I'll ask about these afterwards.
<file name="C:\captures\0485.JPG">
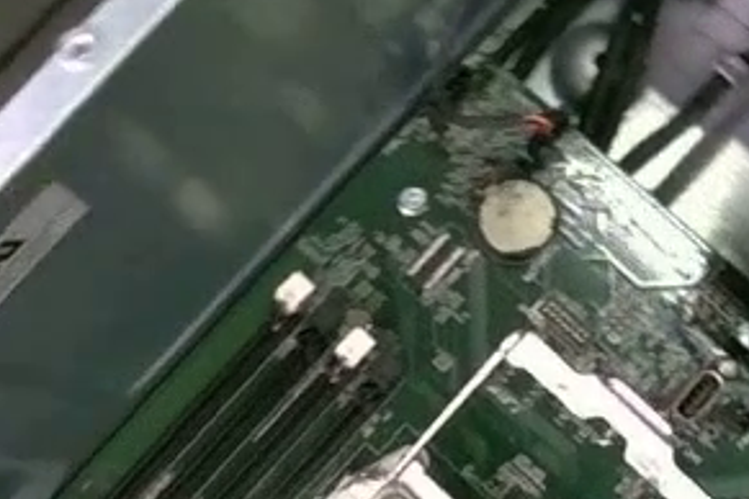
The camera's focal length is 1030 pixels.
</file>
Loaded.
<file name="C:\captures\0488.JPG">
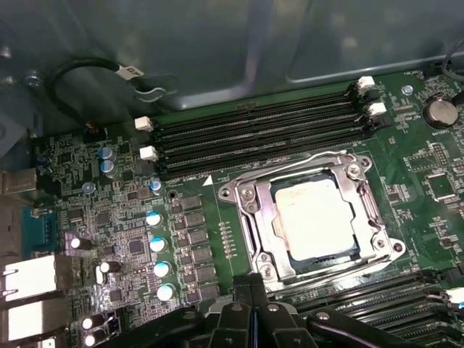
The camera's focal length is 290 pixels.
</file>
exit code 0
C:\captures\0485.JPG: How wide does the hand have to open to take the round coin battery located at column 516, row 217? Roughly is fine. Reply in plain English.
In reality, the round coin battery located at column 516, row 217 is 2 cm wide.
